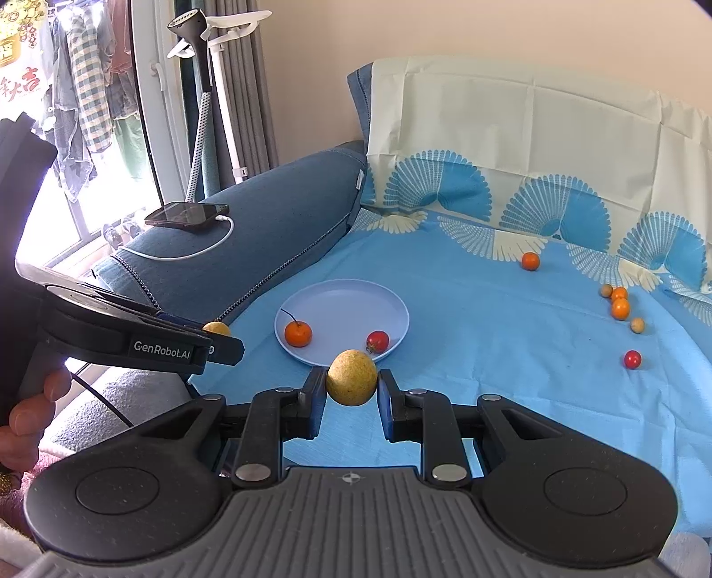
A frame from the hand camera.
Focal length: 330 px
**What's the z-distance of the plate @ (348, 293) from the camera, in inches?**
About 22.0 in.

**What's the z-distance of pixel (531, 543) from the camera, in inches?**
About 1.4 in.

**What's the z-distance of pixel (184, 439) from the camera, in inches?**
About 2.6 in.

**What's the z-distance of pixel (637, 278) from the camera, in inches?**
About 20.4 in.

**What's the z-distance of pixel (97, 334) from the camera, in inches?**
About 4.0 in.

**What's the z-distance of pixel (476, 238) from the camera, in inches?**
About 27.3 in.

